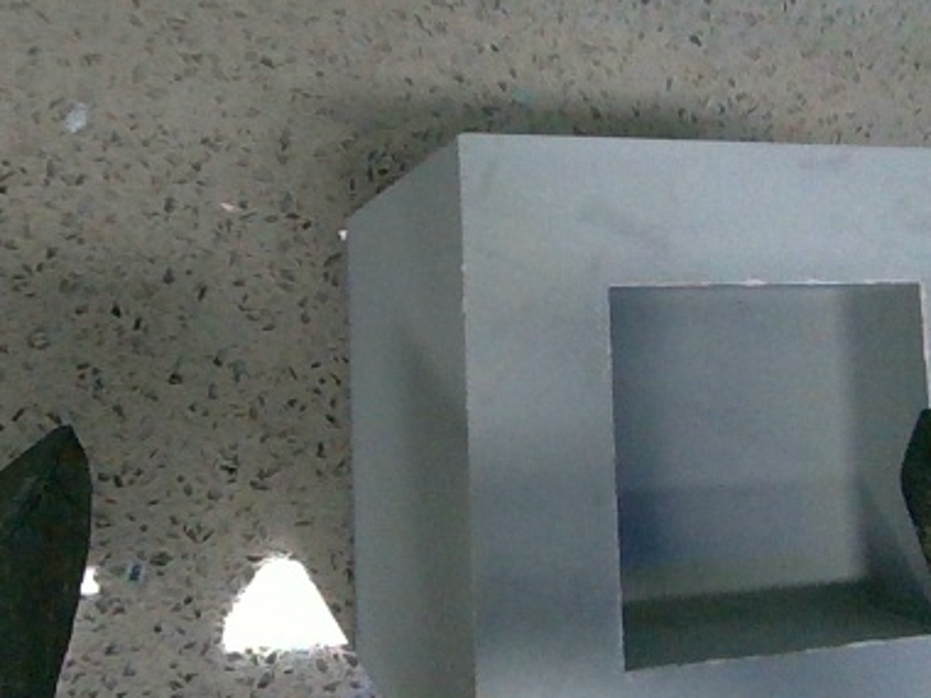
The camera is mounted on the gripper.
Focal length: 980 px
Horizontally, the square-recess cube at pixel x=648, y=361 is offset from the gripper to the right.
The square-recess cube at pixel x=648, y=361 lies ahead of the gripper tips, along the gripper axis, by 4 centimeters.
